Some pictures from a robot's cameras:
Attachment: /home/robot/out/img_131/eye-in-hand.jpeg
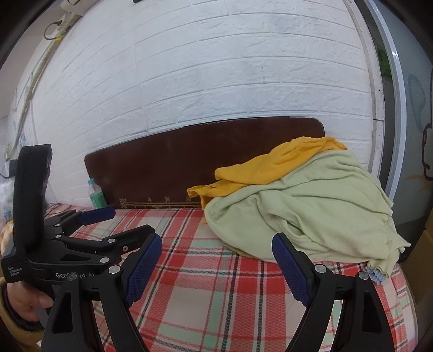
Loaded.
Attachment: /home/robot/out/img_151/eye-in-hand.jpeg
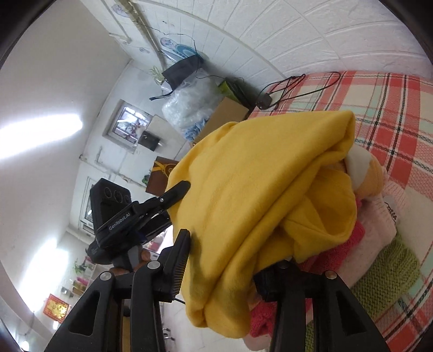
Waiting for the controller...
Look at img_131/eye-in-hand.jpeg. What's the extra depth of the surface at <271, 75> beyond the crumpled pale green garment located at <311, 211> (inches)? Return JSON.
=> {"estimate_in": 3.6}
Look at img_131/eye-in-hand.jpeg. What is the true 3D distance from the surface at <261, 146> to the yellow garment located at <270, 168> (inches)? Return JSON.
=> {"estimate_in": 4.1}
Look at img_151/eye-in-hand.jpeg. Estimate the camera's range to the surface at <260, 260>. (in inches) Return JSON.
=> {"estimate_in": 3.1}
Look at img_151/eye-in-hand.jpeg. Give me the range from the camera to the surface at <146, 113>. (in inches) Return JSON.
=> {"estimate_in": 70.9}
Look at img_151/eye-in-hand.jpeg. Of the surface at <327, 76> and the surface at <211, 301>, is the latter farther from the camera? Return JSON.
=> {"estimate": false}
